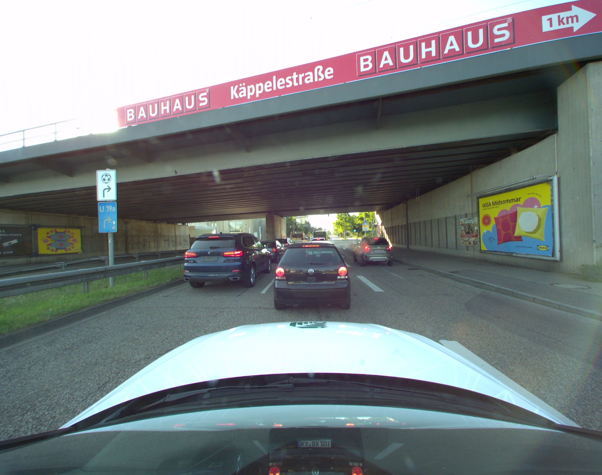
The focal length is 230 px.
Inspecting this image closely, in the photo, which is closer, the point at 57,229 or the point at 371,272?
the point at 371,272

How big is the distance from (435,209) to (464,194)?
3.50 m

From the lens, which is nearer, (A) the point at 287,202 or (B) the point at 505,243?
(B) the point at 505,243

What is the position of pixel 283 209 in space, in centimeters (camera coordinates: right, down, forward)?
(-278, -328, 2831)

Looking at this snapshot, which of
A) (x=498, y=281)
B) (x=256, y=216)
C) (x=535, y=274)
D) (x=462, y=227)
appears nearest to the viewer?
(x=498, y=281)

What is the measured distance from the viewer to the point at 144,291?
6.21m

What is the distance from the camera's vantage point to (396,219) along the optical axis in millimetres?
25038

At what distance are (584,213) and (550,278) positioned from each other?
219 centimetres

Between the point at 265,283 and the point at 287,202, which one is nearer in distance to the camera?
the point at 265,283

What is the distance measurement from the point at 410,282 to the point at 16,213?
103 feet

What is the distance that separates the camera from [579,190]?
22.0 feet

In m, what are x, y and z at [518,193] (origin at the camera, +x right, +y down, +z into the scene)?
(8.28, -1.66, 8.76)

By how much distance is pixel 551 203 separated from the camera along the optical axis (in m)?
7.43

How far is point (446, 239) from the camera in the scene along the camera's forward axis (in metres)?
14.4

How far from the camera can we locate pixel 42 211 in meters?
22.0

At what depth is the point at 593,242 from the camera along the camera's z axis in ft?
21.2

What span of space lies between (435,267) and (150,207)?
24220 mm

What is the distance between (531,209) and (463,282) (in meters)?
3.90

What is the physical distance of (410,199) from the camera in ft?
67.1

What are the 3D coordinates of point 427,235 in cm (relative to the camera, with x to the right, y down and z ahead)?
(937, -4, 1722)

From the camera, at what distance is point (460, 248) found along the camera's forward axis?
13.0 metres

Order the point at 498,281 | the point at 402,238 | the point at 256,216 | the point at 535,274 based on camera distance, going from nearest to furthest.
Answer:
the point at 498,281 → the point at 535,274 → the point at 402,238 → the point at 256,216

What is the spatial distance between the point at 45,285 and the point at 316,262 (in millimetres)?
5323
